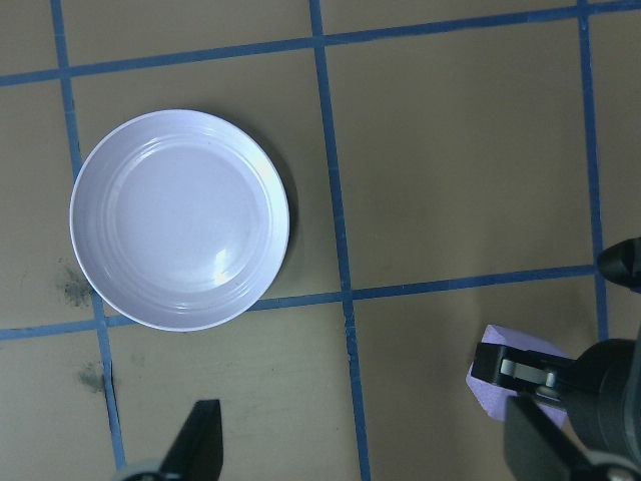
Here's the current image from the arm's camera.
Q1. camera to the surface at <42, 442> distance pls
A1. 45.5 centimetres from the camera.

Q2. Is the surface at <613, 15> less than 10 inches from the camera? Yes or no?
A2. no

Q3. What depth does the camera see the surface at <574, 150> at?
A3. About 42.7 centimetres from the camera.

